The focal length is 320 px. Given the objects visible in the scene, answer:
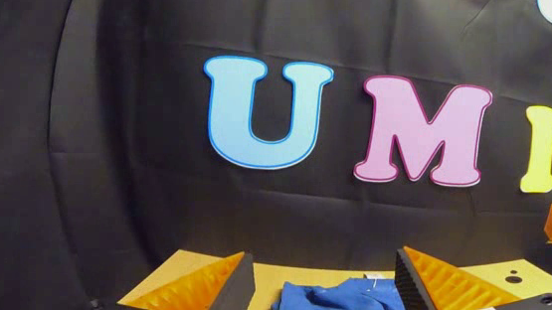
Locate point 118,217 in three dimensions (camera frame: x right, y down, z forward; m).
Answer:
(-0.488, 0.226, 0.884)

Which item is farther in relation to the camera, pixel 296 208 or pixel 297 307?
pixel 296 208

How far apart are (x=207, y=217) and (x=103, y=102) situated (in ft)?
1.555

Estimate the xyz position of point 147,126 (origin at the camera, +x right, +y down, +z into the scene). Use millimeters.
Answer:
(-355, -80, 823)

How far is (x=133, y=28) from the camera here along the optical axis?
0.793 meters

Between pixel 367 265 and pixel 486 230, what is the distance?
0.330m

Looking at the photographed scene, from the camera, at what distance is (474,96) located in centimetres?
63.0

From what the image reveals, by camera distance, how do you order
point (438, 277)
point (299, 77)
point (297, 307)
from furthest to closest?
point (299, 77) → point (297, 307) → point (438, 277)

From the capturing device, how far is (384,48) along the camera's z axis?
0.670 meters

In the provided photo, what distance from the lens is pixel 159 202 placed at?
33.75 inches

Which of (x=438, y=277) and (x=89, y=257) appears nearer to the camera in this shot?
(x=438, y=277)

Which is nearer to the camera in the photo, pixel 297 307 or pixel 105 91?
pixel 297 307

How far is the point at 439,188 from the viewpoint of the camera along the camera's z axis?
0.686 metres

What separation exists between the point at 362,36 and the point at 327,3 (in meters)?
0.129

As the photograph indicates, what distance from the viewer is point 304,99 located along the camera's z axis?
723mm

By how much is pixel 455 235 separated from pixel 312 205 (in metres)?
0.377

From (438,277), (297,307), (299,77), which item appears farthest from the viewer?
(299,77)

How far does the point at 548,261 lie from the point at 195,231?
1.039 meters

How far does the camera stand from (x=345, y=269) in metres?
0.773

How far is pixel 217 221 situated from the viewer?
0.827 m

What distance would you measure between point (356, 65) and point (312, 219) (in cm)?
43.6

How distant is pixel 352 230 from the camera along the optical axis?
2.467 feet

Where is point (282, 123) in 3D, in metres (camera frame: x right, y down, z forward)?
(0.016, -0.083, 0.744)
